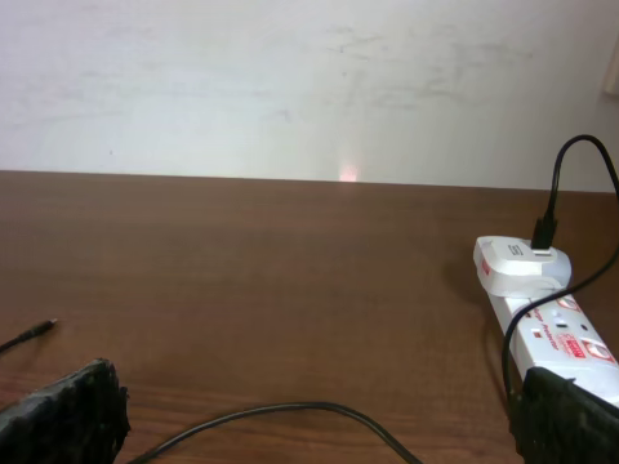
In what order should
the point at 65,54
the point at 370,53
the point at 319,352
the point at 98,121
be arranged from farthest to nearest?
the point at 98,121 > the point at 65,54 > the point at 370,53 > the point at 319,352

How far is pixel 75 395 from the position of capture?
0.262 feet

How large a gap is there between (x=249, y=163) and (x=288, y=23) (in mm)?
197

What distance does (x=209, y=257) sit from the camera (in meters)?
0.452

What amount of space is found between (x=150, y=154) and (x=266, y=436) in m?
0.485

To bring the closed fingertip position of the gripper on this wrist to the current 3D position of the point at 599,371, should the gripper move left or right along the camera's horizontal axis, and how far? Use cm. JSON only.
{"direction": "right", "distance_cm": 19.3}

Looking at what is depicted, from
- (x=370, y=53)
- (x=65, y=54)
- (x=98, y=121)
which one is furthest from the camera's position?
(x=98, y=121)

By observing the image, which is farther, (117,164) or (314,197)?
(117,164)

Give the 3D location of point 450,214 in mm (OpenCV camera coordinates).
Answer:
(183, -23, 537)

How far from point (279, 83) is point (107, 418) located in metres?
0.529

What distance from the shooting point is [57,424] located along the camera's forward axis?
7.5cm

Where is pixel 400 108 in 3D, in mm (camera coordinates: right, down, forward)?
(124, -167, 564)

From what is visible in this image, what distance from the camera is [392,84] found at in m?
0.550

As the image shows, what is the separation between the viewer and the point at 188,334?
35.0 centimetres

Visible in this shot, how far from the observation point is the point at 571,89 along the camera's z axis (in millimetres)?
531

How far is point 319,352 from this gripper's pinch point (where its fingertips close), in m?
0.244

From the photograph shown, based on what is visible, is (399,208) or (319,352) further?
(399,208)

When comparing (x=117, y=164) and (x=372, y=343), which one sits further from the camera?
(x=117, y=164)

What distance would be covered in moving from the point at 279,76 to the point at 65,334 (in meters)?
0.393

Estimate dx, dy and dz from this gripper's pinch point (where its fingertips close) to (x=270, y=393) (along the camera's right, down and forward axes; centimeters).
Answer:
(-3.0, 8.0, 20.2)

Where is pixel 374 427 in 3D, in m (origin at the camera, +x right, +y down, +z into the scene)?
(0.043, 0.128, 0.273)

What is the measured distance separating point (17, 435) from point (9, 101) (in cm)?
69.9

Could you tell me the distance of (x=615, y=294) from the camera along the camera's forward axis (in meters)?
0.391

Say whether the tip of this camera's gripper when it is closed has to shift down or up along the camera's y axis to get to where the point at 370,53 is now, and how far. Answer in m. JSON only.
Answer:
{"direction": "up", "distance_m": 0.264}

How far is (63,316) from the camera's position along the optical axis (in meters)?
0.370

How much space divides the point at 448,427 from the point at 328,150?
41.7cm

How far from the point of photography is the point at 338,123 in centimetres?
58.2
